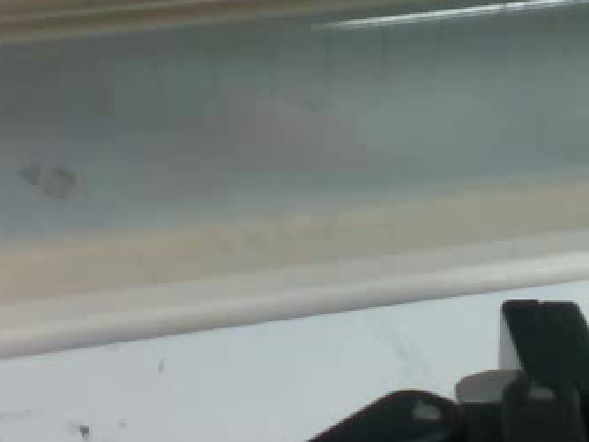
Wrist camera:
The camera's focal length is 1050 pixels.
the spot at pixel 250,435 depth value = 391 mm
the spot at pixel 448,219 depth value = 416 mm
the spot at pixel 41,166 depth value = 429 mm
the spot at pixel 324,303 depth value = 406 mm
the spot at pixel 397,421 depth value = 132 mm
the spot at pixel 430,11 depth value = 444 mm
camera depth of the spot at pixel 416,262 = 410 mm
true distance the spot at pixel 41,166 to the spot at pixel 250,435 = 136 mm
